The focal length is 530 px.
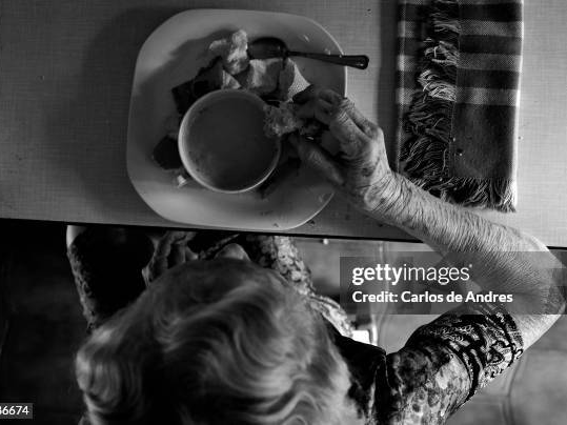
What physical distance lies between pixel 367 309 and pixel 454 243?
52 cm

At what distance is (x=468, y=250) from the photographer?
29.0 inches

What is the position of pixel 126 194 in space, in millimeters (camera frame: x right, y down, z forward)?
(-218, -26, 738)

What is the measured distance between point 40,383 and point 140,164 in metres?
0.89

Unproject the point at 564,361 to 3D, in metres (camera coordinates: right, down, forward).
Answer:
(0.73, 0.39, 1.39)

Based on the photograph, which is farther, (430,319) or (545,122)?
(430,319)

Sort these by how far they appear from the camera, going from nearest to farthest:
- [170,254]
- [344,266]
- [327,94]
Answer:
[327,94], [170,254], [344,266]

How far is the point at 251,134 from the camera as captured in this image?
2.20ft

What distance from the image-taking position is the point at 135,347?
0.47 m

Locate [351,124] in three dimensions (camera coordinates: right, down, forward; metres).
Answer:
(0.08, -0.11, 0.64)

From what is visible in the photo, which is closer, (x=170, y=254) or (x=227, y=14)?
(x=227, y=14)

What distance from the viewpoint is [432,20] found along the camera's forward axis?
724 millimetres

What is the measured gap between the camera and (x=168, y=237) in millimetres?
865

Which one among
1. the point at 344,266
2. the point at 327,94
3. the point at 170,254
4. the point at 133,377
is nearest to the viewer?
the point at 133,377

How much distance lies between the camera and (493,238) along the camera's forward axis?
2.37 ft

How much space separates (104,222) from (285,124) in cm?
30

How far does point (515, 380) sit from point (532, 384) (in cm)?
5

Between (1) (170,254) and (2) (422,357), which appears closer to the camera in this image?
(2) (422,357)

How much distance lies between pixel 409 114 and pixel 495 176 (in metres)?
0.14

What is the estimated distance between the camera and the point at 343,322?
34.6 inches

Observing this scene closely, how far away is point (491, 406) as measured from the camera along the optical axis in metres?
1.37

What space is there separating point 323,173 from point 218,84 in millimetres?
176

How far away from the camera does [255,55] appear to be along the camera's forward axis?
0.69 m
